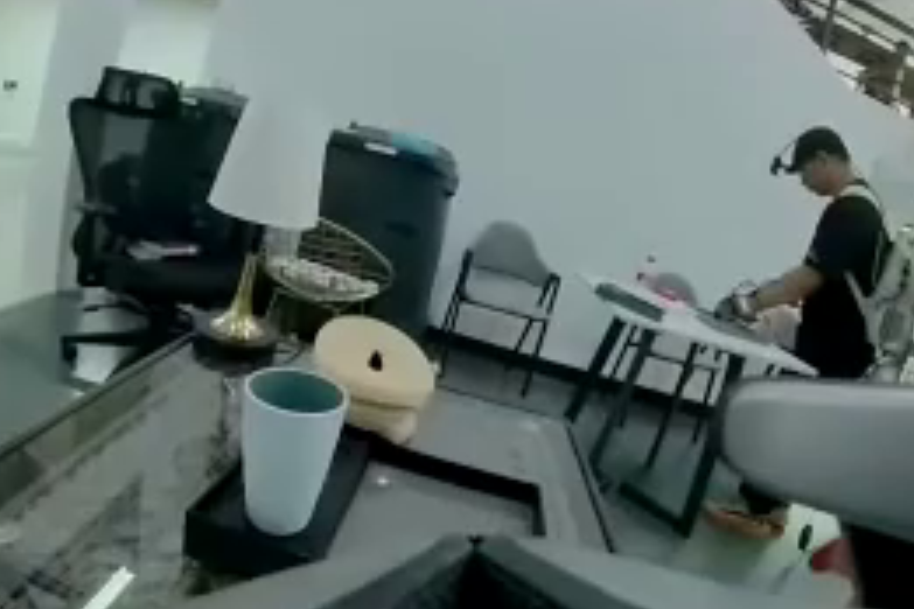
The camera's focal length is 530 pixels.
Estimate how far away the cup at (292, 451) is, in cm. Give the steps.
Physical size ~ 6.9 cm
Edges: (243, 451), (334, 451)
Size in the image = 334 - 243 = 91 px
Depth = focal length * physical size / size in the image = 530 * 6.9 / 91 = 40.2 cm
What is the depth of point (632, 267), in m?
2.88
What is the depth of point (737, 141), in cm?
273.6
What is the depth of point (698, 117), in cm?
271.8
